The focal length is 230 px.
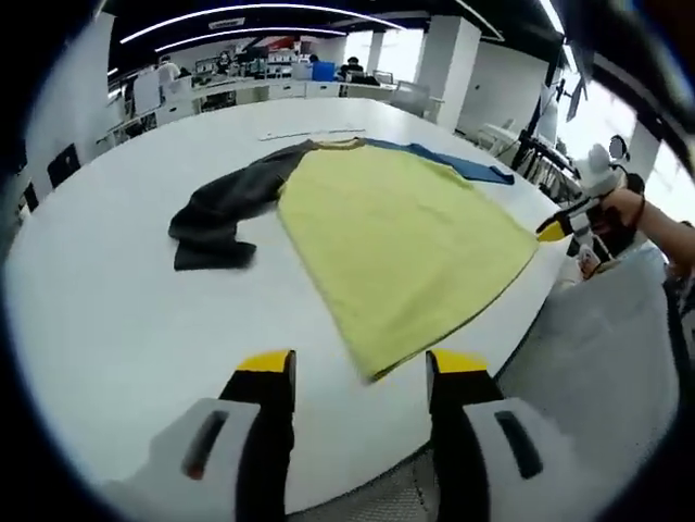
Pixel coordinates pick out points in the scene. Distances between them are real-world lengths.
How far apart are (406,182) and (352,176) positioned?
0.090m

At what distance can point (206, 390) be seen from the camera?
122mm

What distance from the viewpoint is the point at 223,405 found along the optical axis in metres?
0.058

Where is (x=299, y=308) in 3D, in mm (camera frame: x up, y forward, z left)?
(-43, 187, 49)

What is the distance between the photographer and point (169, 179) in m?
0.313

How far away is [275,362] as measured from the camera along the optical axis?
92 millimetres

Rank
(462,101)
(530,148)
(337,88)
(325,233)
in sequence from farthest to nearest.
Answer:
1. (462,101)
2. (337,88)
3. (530,148)
4. (325,233)

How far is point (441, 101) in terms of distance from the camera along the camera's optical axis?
289.3 cm

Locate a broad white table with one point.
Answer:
(119, 317)

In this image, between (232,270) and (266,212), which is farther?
(266,212)

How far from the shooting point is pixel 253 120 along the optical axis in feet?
1.851

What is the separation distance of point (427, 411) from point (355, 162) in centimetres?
37.8

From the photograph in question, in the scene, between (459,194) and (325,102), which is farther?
(325,102)

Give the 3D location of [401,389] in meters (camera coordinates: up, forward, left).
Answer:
(-0.099, 0.150, -0.033)

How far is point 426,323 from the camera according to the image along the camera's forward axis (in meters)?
0.189

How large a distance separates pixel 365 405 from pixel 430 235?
204 millimetres

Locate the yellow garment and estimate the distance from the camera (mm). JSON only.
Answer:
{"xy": [404, 245], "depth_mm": 251}

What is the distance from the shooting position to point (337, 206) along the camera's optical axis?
283 millimetres

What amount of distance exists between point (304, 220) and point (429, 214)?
0.544 ft
